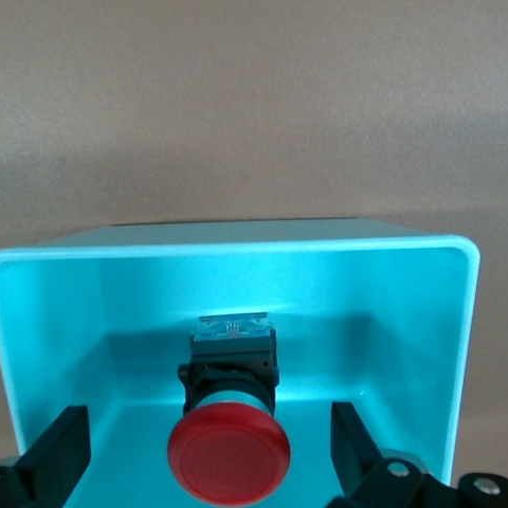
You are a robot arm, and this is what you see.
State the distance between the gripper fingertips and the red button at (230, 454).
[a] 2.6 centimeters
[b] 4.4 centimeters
[b]
